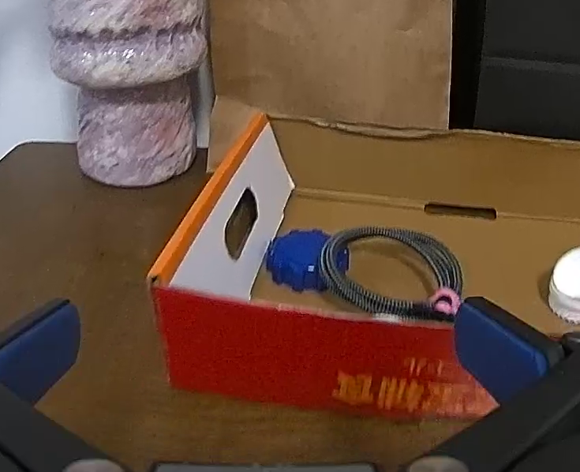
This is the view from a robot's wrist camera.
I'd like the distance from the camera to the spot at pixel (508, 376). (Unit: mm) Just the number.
112
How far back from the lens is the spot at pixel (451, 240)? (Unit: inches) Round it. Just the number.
17
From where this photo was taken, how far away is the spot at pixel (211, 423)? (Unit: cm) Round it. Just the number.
29
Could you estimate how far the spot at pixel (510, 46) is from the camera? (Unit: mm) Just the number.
406
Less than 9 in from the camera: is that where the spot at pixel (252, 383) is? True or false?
False.
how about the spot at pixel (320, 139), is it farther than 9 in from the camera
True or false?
True.
